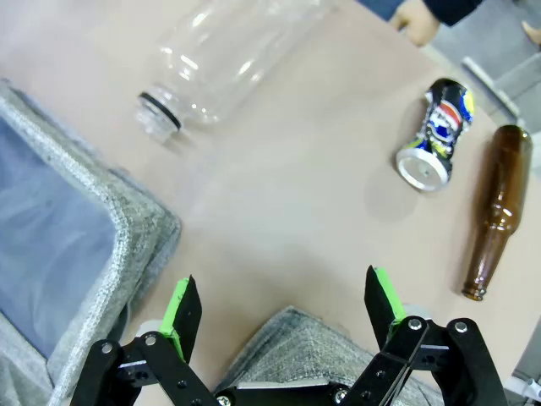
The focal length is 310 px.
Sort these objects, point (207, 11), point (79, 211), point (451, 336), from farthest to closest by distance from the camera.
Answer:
point (207, 11)
point (79, 211)
point (451, 336)

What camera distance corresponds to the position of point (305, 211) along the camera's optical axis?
254 mm

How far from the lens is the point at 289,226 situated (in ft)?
0.825

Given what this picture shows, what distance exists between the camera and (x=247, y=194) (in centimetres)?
25.0

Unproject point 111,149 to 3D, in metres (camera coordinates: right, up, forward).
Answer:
(-0.138, 0.052, 0.240)

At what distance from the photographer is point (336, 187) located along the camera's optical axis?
0.259 metres

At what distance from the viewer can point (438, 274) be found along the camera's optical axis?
0.263 metres

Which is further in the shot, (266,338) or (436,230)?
(436,230)

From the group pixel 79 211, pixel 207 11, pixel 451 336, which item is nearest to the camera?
pixel 451 336

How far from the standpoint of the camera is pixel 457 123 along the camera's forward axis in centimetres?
23.2

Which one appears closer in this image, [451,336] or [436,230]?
[451,336]

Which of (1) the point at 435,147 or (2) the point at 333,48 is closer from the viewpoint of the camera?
(1) the point at 435,147

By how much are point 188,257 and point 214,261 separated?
0.82 inches

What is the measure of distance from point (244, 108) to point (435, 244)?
0.712 feet

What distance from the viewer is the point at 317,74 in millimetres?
267

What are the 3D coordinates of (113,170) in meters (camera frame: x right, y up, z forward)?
(-0.134, 0.033, 0.239)

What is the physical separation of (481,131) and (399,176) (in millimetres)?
135

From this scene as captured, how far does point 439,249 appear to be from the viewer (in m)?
0.265

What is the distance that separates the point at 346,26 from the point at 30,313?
419 millimetres

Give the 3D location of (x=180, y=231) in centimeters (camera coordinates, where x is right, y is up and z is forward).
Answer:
(-7.3, -1.8, 24.1)

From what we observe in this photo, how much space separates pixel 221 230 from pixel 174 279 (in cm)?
5.6

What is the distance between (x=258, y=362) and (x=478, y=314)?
0.236 metres

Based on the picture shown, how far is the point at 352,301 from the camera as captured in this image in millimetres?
251
